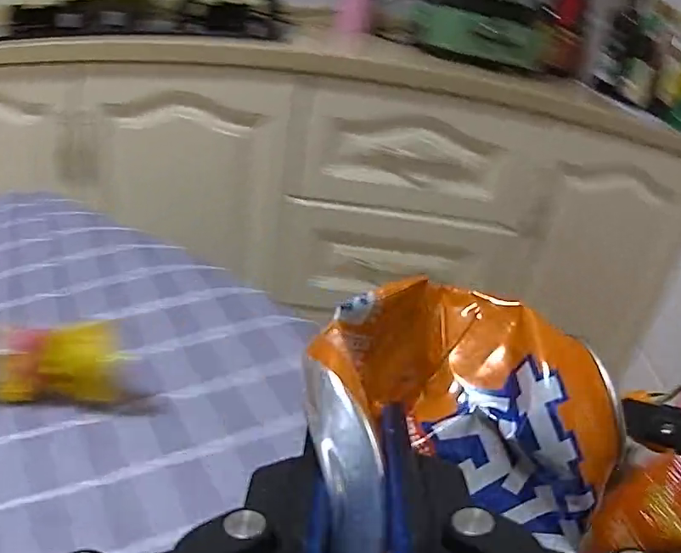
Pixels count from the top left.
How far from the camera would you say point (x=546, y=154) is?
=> 34 inches
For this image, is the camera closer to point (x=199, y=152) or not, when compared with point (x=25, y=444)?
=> no
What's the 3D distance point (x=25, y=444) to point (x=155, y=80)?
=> 29 inches
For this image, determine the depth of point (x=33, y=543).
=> 7 inches
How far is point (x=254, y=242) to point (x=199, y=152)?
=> 8 inches
